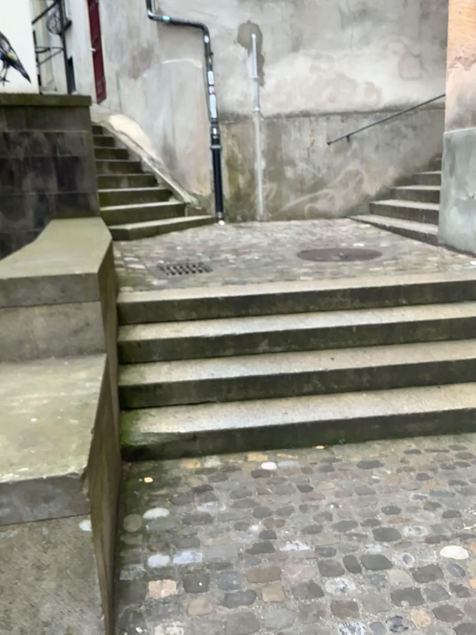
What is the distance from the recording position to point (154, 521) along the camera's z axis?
2.25 meters

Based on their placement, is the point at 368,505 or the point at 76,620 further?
the point at 368,505

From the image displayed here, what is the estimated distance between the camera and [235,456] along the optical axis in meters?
2.75

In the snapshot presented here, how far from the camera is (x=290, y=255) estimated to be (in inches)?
178

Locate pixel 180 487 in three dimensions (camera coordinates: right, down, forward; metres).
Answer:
(-0.25, 0.76, 2.49)

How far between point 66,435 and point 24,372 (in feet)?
2.13

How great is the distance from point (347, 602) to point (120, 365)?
1.82 meters

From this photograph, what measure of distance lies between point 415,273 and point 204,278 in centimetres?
148

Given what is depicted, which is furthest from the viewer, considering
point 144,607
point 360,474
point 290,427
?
point 290,427

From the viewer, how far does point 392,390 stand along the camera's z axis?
3052 mm

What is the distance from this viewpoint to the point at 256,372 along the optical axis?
3143 mm

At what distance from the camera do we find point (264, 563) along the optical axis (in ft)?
6.54

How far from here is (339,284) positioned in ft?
12.3

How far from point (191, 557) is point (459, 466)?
1317 millimetres

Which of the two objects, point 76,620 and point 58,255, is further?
point 58,255

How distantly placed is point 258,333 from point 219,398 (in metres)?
0.55

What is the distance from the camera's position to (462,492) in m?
2.37

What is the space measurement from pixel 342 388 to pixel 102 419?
1512mm

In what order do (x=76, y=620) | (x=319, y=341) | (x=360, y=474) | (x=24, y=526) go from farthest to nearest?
(x=319, y=341)
(x=360, y=474)
(x=76, y=620)
(x=24, y=526)

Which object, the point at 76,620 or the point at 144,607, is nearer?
the point at 76,620

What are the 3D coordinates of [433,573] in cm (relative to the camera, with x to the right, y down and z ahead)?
(67, 88, 192)

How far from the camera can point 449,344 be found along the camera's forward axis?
10.9 ft

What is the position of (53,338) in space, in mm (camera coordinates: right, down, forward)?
(-753, 87, 2278)
